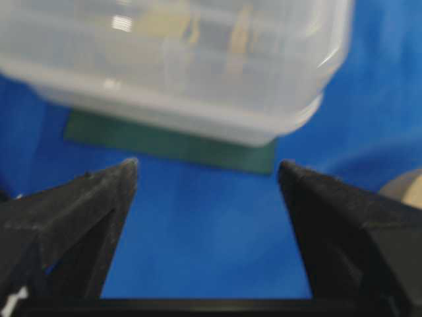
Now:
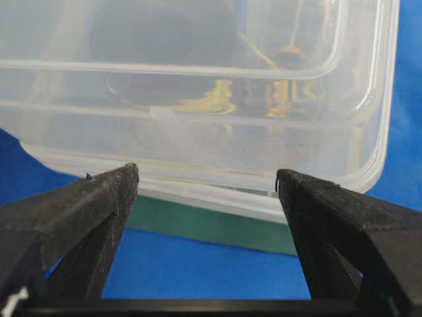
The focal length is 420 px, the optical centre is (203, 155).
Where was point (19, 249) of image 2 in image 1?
on the gripper
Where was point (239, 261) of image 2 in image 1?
[197, 172]
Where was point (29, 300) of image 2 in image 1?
on the gripper
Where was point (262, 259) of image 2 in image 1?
[220, 172]
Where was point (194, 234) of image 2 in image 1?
[154, 146]
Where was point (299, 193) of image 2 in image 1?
on the gripper
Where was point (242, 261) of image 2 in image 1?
[201, 173]
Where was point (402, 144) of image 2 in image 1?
[361, 65]
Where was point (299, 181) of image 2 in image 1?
on the gripper
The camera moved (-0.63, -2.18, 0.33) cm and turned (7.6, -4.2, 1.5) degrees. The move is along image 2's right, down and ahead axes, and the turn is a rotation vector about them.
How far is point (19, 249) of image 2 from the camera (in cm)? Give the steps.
Match in image 1: it moves with the camera, so can't triangulate
Depth ≈ 9.0 cm
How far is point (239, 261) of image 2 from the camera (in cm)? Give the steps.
Match in image 1: (197, 172)
Lens distortion: small
Without the rotation = (197, 172) rotated by (-7.6, 4.2, -1.5) degrees = (229, 228)
Shift in y = 228 − 261 = -33 px
Pixels from centre = 228 − 155 = 73 px
Depth = (focal length × move down − pixels from centre × move ahead) ÷ shift = (420 × (-2.18) − 73 × 0.33) ÷ (-33) = (-915.6 − 24.09) ÷ (-33) = -939.69 ÷ (-33) = 28.5 cm
